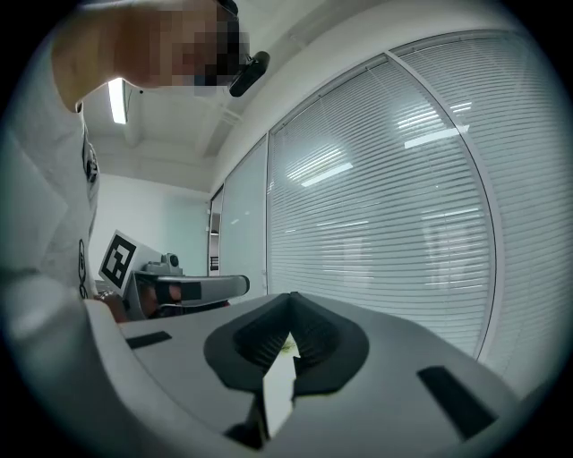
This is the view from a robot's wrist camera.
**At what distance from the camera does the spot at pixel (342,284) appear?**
The spot at pixel (342,284) sits about 0.511m away.

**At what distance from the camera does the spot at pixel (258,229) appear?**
The spot at pixel (258,229) sits about 1.009m away.

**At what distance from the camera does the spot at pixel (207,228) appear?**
The spot at pixel (207,228) sits about 2.395m away.

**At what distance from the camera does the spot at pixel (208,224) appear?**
The spot at pixel (208,224) sits about 2.424m away.

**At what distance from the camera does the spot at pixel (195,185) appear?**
The spot at pixel (195,185) sits about 2.486m away.

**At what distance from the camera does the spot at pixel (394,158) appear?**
The spot at pixel (394,158) sits about 0.402m away.

